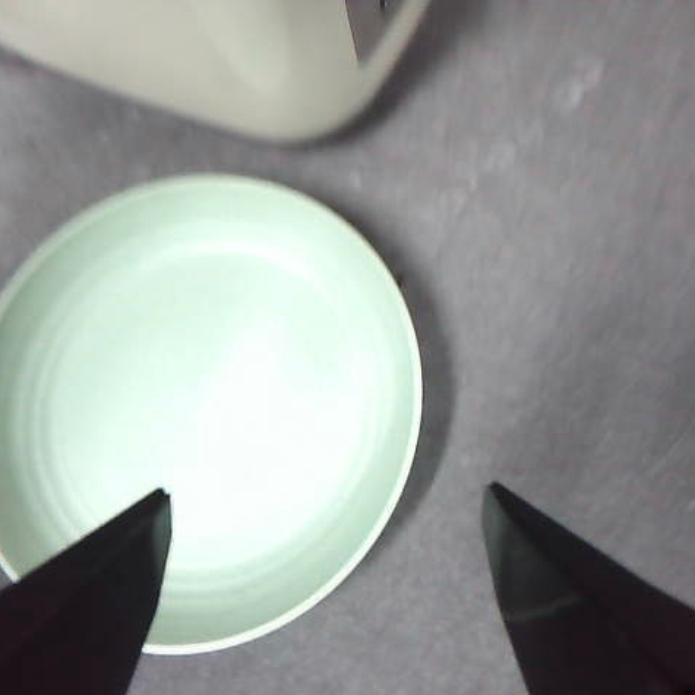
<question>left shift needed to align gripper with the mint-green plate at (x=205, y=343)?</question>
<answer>Yep.</answer>
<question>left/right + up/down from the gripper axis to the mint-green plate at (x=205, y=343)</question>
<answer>5.6 cm to the left; 3.4 cm down.</answer>
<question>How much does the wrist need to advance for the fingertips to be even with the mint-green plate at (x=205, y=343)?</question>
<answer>Roughly 17.7 cm.</answer>
